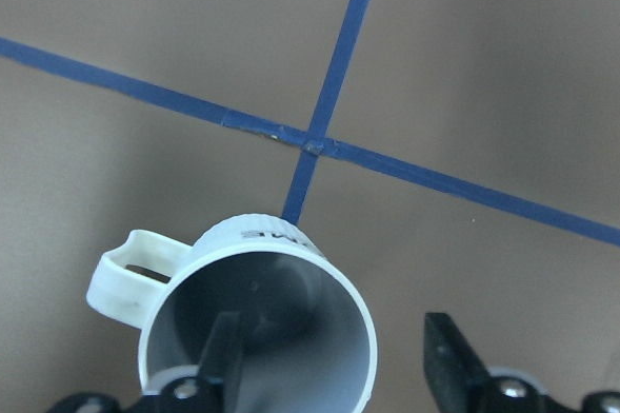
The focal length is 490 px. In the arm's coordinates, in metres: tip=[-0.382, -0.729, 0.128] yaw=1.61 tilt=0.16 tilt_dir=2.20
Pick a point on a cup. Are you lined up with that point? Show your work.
Cup: pixel (254, 267)
Where the gripper would land: (290, 263)
Gap right in the picture: about -0.020 m
Gap up in the picture: about -0.001 m
Picture right, in the arm's axes = (cos(yaw), sin(yaw)) = (cos(1.61), sin(1.61)) = (-0.039, 0.999)
Picture up, in the arm's axes = (-sin(yaw), cos(yaw)) = (-0.999, -0.039)
Move = gap right * picture right + gap up * picture up = -0.020 * (-0.039, 0.999) + (-0.001) * (-0.999, -0.039) = (0.002, -0.020) m
Target = tip + move = (-0.382, -0.729) + (0.002, -0.020) = (-0.380, -0.749) m
Distance to move = sqrt(0.002^2 + (-0.020)^2) = 0.02010 m
Lined up (within 0.02 m)? 0.02010 >= 0.02, so no
